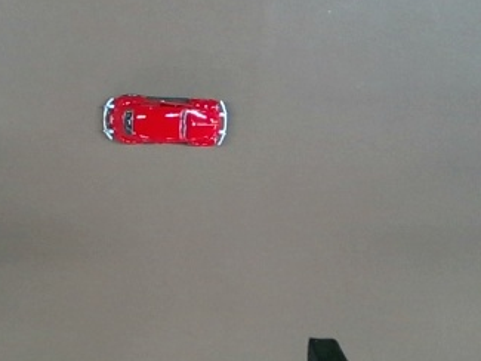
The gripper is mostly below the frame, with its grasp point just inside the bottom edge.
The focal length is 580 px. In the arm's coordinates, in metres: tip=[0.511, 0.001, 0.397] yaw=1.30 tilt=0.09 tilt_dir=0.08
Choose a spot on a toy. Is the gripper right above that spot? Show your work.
Toy: at (165, 122)
Where the gripper would land: (154, 132)
Offset right in the picture ≈ 0.010 m
Offset up in the picture ≈ 0.009 m
Picture right, in the arm's axes = (cos(yaw), sin(yaw)) = (cos(1.30), sin(1.30)) = (0.267, 0.964)
Picture up, in the arm's axes = (-sin(yaw), cos(yaw)) = (-0.964, 0.267)
Move = offset right · picture right + offset up · picture up = 0.010 · (0.267, 0.964) + 0.009 · (-0.964, 0.267) = (-0.006, 0.012) m
Target = tip + move = (0.511, 0.001) + (-0.006, 0.012) = (0.505, 0.013) m
Length of the move = √((-0.006)² + 0.012²) = 0.013 m
Lined up (within 0.02 m)? 0.013 < 0.02, so yes
